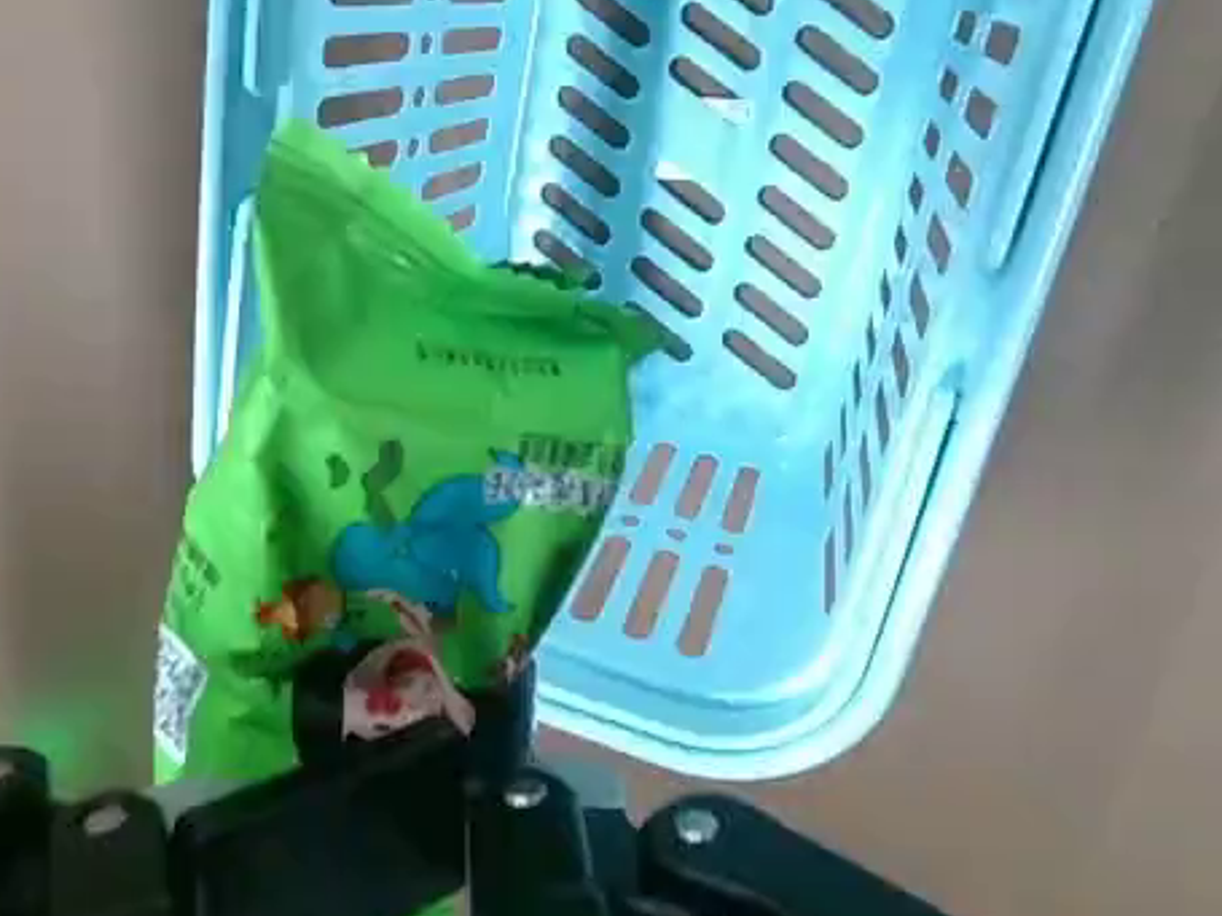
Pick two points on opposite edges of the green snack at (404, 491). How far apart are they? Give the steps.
Physical span ≈ 4.7 cm
Edges: (219, 449), (593, 535)
Span in pixels = √((593 - 219)² + (535 - 449)²) = 384 px
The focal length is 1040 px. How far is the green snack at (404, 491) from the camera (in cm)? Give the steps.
Distance = focal length · physical span / span in pixels = 1040 · 4.7 / 384 = 12.7 cm
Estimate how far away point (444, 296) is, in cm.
13.2
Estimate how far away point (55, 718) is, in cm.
71.0
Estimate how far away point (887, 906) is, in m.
0.09
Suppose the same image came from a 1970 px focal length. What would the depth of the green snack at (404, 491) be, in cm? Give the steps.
Distance = focal length · physical span / span in pixels = 1970 · 4.7 / 384 = 24.1 cm
